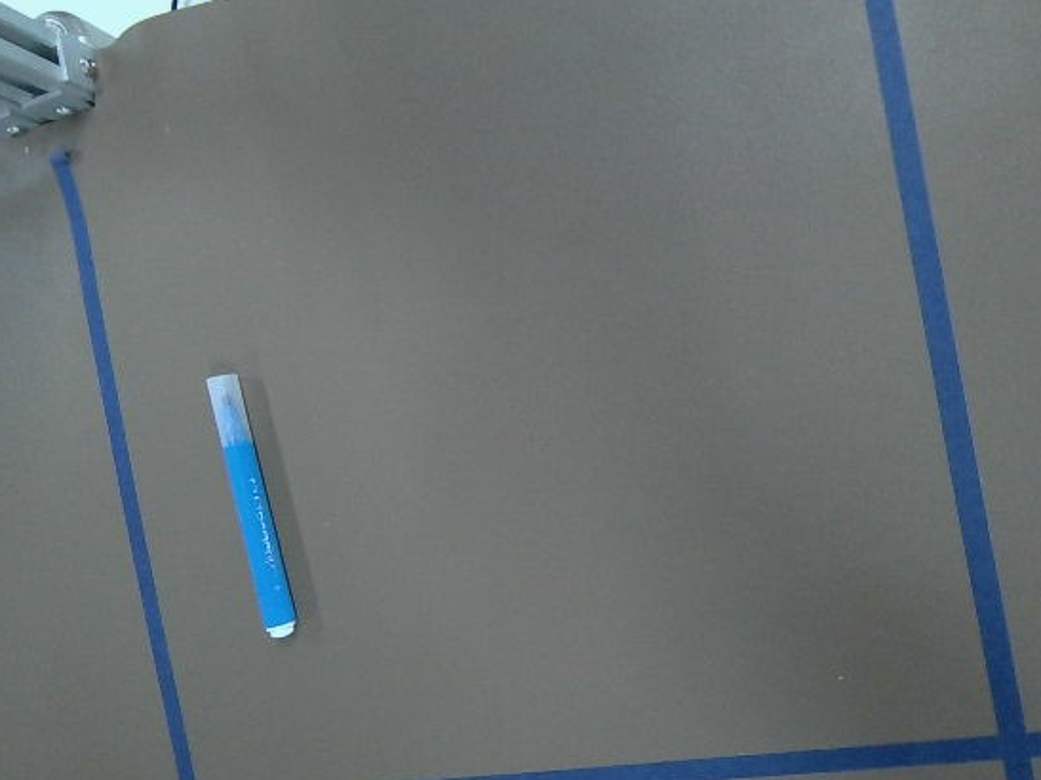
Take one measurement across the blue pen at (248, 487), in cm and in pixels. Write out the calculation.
Real size ≈ 13.3 cm
Opposite edges: (221, 374), (284, 635)
Size in pixels = √((284 - 221)² + (635 - 374)²) = 268 px
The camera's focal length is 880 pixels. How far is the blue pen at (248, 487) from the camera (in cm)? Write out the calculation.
Distance from the camera = focal length × real size / size in pixels = 880 × 13.3 / 268 = 43.7 cm
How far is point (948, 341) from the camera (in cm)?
35.1
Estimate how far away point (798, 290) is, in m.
0.366
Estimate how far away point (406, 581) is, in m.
0.424
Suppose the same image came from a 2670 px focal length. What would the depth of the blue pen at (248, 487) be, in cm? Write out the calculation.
Distance from the camera = focal length × real size / size in pixels = 2670 × 13.3 / 268 = 132.5 cm
